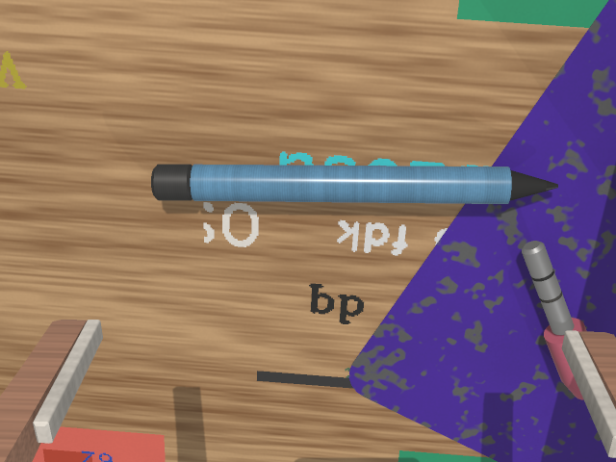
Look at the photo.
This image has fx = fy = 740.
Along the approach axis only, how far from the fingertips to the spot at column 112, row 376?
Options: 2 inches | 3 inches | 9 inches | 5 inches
3 inches
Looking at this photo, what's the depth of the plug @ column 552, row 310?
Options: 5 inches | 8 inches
8 inches
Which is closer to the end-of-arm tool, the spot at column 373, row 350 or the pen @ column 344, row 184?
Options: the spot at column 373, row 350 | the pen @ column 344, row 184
the pen @ column 344, row 184
